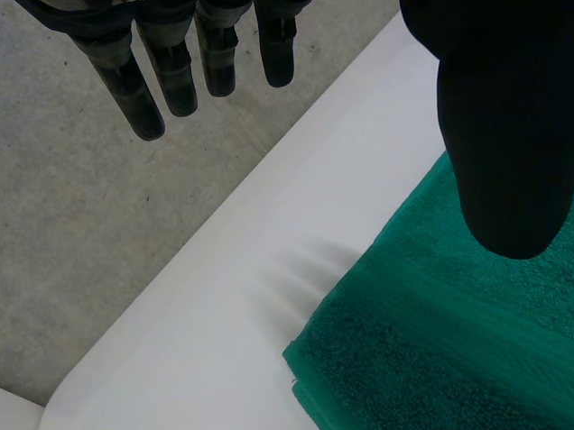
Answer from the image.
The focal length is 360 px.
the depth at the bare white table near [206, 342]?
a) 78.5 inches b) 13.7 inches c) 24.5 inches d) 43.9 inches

b

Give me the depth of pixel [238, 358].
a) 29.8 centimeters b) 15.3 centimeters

a

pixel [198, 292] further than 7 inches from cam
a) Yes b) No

a

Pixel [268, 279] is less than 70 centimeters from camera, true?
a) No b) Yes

b

